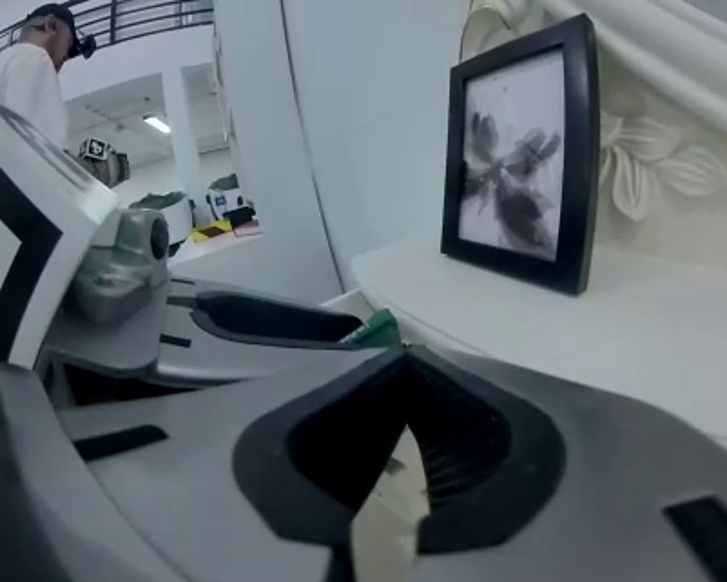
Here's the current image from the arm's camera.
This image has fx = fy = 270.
1. Where along the depth axis is the surface at (x=260, y=38), counting from the camera?
Approx. 791 mm.
2. Work out how far the surface at (x=468, y=31) is from the camera's viewpoint.
Approx. 152 mm.
3. How far into the scene is the surface at (x=261, y=57), counting from the camera?
Approx. 825 mm.
